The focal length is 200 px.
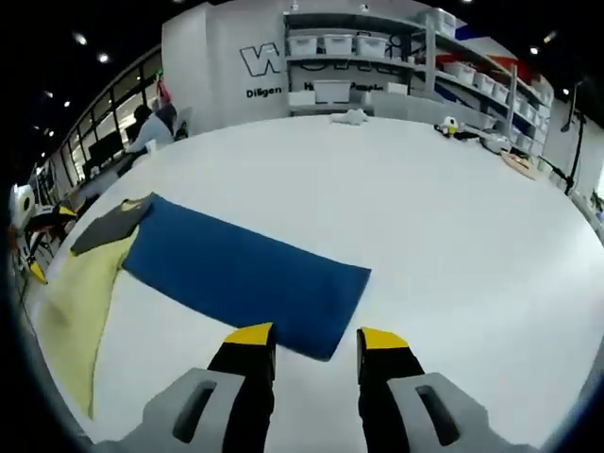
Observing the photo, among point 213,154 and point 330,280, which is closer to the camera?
point 330,280

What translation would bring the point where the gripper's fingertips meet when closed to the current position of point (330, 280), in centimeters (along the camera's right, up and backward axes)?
(0.4, 1.7, -4.3)

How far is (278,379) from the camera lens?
4.32 inches

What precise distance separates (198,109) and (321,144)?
243.1 centimetres

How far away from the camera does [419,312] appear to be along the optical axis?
0.139m

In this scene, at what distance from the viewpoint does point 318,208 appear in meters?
0.254

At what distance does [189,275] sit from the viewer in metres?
0.179

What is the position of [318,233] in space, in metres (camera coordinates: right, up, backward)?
(0.006, 0.003, -0.218)

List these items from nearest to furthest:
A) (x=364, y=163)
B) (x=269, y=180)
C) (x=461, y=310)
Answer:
(x=461, y=310)
(x=269, y=180)
(x=364, y=163)

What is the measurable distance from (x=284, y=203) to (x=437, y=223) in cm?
20.5

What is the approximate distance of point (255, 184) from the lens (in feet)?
1.038

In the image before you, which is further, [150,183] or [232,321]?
[150,183]

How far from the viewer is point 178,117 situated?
1669 millimetres

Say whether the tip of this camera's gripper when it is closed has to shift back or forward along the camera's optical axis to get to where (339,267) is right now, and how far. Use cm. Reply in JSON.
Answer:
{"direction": "forward", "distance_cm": 5.3}

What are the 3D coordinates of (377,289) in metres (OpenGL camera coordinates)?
(0.055, -0.045, -0.161)

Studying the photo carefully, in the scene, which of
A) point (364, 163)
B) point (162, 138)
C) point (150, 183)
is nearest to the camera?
point (364, 163)

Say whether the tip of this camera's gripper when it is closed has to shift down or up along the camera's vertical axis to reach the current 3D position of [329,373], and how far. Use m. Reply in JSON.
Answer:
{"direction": "down", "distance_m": 0.038}

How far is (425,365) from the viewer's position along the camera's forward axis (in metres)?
0.106

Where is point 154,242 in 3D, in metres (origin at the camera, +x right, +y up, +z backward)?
(-0.228, -0.008, -0.221)

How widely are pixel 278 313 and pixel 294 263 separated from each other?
5.3 centimetres

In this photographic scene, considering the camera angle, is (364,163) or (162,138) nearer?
(364,163)

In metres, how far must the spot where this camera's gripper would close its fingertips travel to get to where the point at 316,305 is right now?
0.027

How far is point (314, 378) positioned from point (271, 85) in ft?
8.983

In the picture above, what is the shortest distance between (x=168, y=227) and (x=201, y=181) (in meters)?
0.149

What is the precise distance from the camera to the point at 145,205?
11.82 inches

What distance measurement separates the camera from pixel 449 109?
0.831 meters

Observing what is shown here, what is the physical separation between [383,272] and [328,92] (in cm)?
221.6
